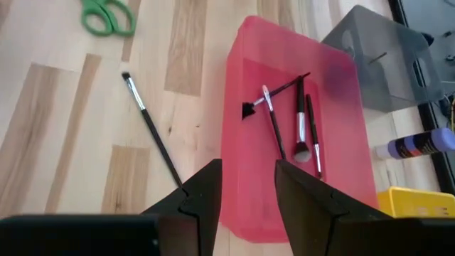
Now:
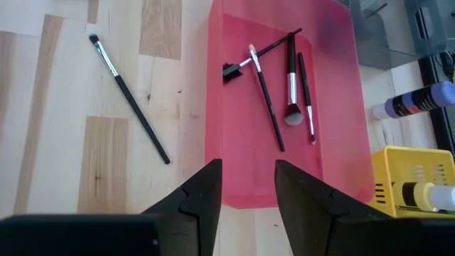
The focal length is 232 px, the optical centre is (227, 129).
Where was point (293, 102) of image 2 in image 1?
[302, 140]
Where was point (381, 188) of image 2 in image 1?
hidden
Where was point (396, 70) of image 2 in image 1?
[397, 113]
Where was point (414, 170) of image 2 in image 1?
[418, 212]
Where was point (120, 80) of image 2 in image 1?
[146, 113]
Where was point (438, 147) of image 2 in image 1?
[441, 190]
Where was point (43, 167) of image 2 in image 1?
[69, 191]
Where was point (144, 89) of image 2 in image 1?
[166, 122]
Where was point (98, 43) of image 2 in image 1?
[129, 79]
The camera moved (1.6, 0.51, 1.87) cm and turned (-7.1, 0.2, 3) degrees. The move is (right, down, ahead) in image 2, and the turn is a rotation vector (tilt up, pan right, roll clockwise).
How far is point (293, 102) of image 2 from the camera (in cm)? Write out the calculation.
Same point in image 1: (302, 140)
Lens distortion: small
With the camera's turn undone = (302, 140) rotated by (7.1, -0.2, -3) degrees = (301, 107)
Parallax in x = 301 − 293 = 8 px, too small to triangulate
Depth by eye ≈ 30.5 cm
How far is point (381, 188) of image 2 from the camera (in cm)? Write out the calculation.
Same point in image 1: hidden, so can't triangulate
Depth by eye ≈ 29.2 cm
